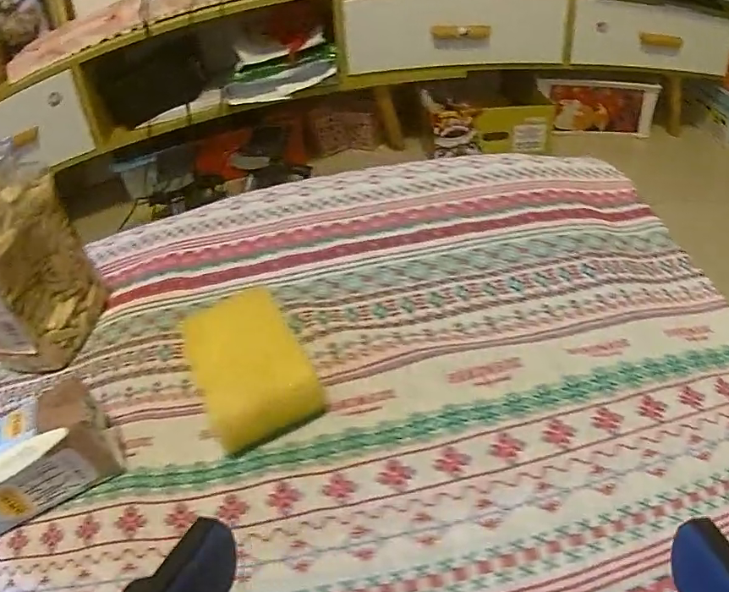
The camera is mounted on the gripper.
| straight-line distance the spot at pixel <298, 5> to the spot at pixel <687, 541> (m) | 1.115 |
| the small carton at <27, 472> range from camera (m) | 0.214 |
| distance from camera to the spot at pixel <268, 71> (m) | 0.965 |
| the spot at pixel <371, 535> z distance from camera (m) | 0.214 |
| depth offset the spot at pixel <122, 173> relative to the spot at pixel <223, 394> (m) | 0.841 |
